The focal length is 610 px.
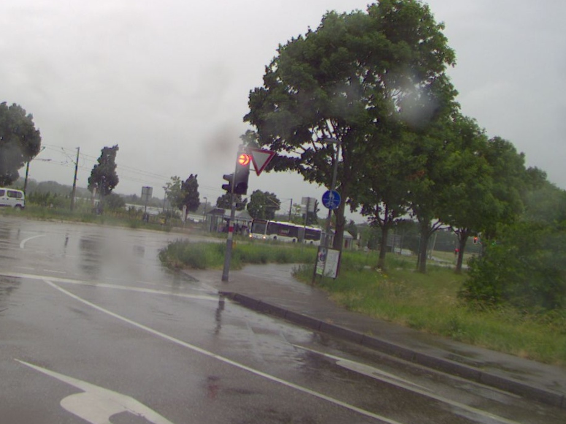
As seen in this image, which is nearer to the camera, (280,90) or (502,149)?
(280,90)

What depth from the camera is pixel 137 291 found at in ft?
39.5

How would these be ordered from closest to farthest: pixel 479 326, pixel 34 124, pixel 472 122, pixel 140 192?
1. pixel 479 326
2. pixel 472 122
3. pixel 34 124
4. pixel 140 192

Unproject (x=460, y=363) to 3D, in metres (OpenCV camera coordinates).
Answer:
(2.51, 2.11, 9.46)

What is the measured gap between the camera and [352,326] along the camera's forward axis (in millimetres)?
11140

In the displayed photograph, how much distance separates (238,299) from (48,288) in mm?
4560

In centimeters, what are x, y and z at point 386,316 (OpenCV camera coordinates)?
(207, 210, 1333)

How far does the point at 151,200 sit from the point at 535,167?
36.9m

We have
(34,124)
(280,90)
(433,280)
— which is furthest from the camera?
(34,124)

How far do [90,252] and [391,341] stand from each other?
39.1ft

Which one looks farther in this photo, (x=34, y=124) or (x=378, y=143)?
(x=34, y=124)

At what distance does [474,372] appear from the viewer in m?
9.03

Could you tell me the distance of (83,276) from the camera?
13.1 m

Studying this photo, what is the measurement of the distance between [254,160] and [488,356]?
27.4 feet

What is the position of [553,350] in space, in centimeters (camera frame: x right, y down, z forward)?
(450, 227, 1145)

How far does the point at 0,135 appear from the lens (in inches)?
1928

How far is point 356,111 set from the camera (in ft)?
65.2

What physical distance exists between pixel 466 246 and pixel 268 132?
25.4 meters

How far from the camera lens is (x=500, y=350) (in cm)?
1109

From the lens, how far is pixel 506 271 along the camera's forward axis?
1959 centimetres

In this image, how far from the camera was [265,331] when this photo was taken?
9.94 metres

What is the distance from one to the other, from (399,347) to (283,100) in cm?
1217

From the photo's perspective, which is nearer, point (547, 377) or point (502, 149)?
point (547, 377)
